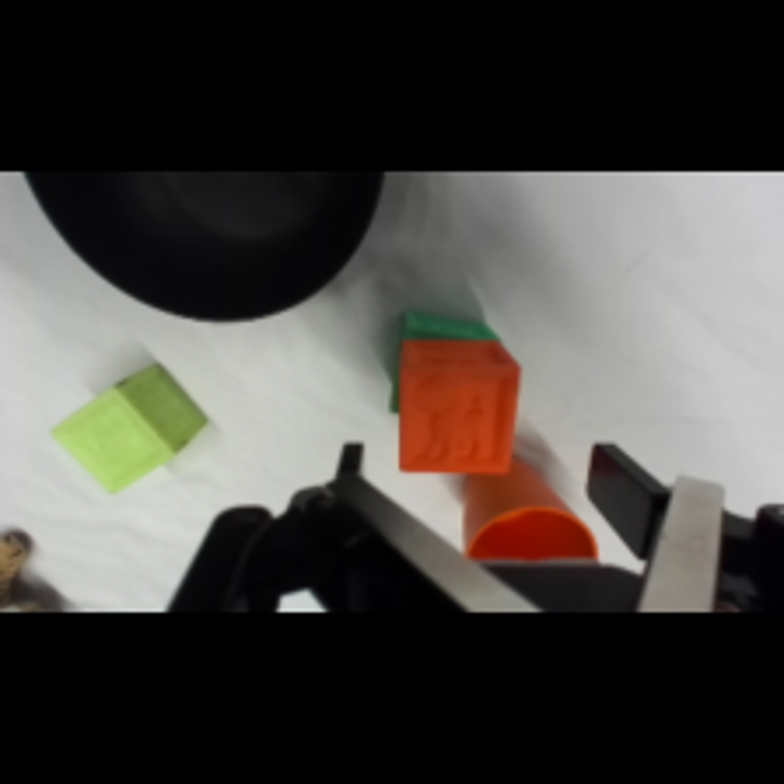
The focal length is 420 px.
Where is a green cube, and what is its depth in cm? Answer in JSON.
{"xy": [134, 428], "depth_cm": 26.0}
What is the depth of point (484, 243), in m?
0.27
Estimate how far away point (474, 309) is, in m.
0.28
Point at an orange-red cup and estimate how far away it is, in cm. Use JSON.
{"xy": [519, 509], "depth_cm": 23.8}
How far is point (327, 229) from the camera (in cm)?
25.0
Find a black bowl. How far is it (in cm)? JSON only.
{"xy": [211, 246], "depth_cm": 26.5}
